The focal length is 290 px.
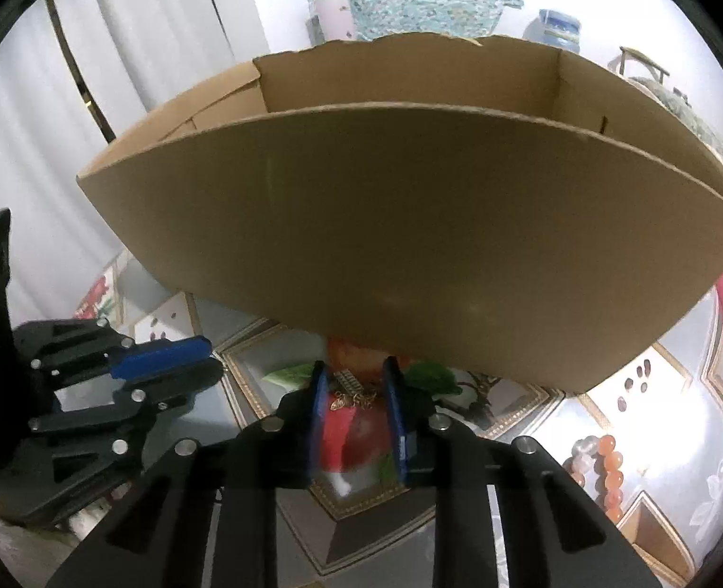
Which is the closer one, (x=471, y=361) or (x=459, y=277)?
(x=459, y=277)

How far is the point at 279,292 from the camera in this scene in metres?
0.12

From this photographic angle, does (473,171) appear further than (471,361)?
No

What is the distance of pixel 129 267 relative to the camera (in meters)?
0.22

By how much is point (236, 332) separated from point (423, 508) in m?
0.13

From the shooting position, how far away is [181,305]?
17.7 centimetres

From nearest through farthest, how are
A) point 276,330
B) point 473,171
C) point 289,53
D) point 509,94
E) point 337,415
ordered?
1. point 473,171
2. point 337,415
3. point 276,330
4. point 509,94
5. point 289,53

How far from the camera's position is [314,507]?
0.10 meters

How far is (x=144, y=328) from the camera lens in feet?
0.57

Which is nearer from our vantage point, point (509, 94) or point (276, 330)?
point (276, 330)

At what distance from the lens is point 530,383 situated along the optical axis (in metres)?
0.11

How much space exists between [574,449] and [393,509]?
0.277 ft

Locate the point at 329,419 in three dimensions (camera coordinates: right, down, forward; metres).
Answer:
(-0.014, 0.056, 0.121)

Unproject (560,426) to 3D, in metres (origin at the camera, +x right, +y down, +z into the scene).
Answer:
(0.091, 0.059, 0.099)

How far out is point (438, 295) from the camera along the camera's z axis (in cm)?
7.9

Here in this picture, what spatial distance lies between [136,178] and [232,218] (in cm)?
4.7

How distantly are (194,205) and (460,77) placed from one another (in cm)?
22.9

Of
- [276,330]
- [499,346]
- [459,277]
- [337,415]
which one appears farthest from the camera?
[276,330]

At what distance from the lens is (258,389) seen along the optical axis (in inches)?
5.29

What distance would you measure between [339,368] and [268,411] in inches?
1.60

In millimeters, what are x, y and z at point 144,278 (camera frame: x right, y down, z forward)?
(-194, -15, 207)

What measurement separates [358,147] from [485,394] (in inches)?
4.46

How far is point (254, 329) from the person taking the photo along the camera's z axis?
156 mm
